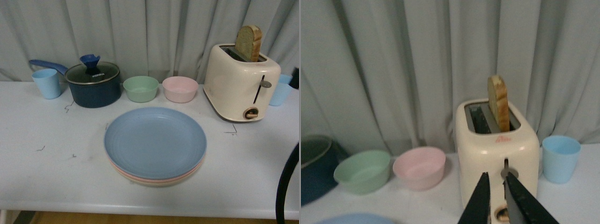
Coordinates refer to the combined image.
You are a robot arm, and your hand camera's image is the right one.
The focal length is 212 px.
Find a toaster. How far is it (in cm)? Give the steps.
Pixel: (497, 153)
Edges: (459, 165), (539, 156)
Apparent span = √((539 − 459)² + (165 − 156)²) = 81 px
True span ≈ 12.4 cm
Distance from the camera = focal length × true span ÷ apparent span = 212 × 12.4 ÷ 81 = 32.5 cm
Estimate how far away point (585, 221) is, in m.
0.373
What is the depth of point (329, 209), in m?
0.433
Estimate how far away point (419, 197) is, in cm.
44.7
